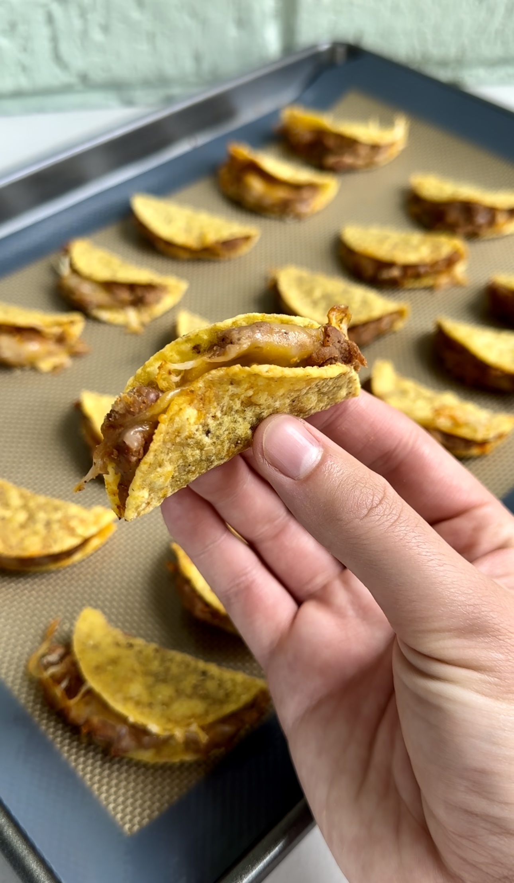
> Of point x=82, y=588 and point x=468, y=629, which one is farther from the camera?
Point x=82, y=588 sits farther back.
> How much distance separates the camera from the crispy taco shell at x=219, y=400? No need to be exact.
It's about 0.24 m away.
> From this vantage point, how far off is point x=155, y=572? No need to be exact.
I'd estimate 0.34 m.
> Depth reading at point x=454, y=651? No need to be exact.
About 0.23 m.
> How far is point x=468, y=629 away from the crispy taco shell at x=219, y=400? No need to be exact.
Around 0.07 m.
